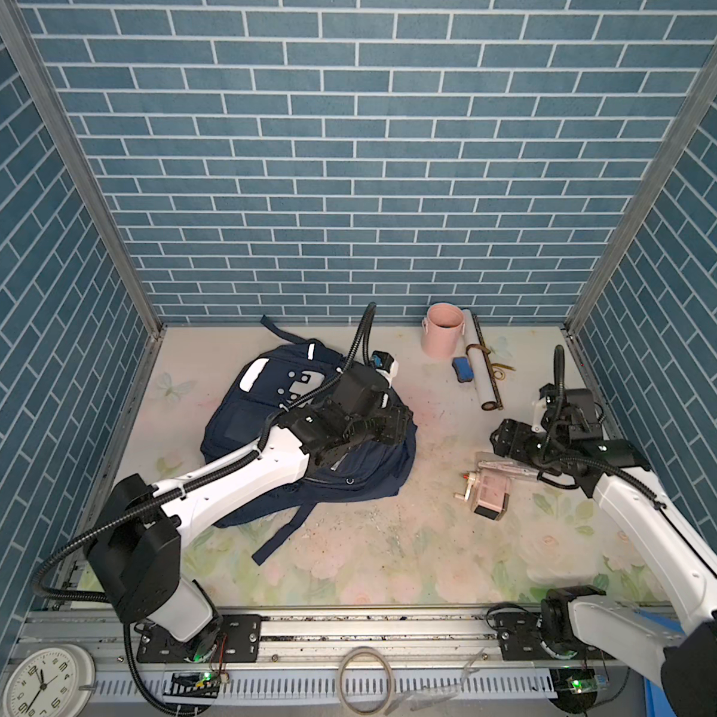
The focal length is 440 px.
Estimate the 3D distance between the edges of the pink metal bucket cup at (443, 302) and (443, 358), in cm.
14.8
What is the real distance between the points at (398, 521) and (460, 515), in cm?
12.9
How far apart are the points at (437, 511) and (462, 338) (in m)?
0.495
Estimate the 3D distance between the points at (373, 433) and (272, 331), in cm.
62.3
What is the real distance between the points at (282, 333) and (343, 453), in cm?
65.7
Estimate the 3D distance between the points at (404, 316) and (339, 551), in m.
0.667
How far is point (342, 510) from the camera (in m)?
0.898
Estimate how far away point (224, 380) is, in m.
1.099
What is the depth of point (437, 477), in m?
0.947
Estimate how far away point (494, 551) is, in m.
0.857
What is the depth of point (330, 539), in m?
0.866
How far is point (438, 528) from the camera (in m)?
0.885
